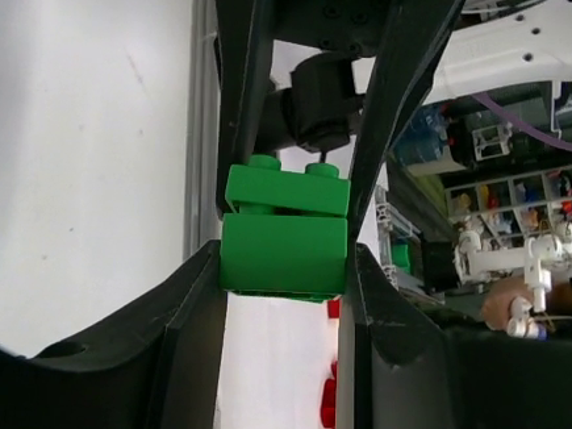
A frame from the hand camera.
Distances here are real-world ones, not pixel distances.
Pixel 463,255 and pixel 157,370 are 115.3 cm apart.
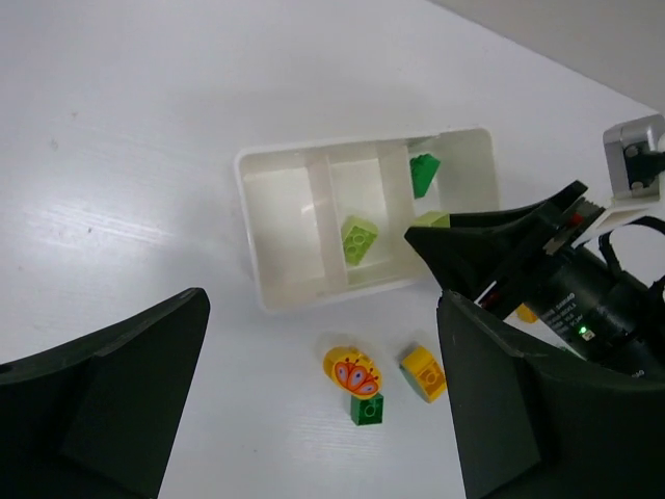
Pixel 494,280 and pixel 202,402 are 31.4 cm apart.
